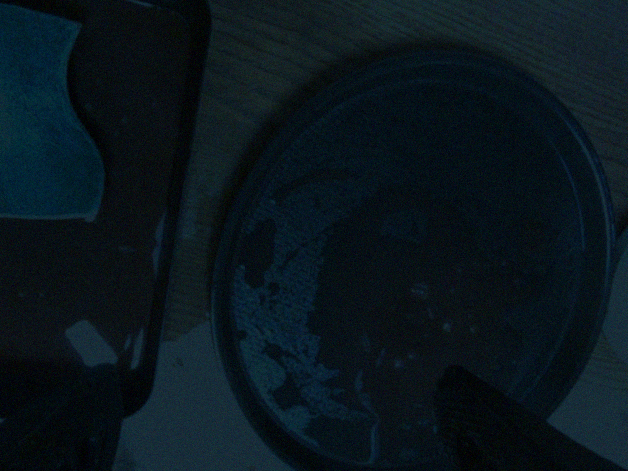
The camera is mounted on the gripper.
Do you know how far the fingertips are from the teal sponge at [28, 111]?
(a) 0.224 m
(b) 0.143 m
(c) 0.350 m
(a) 0.224 m
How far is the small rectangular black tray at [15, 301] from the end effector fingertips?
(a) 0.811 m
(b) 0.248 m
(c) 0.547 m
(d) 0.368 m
(b) 0.248 m
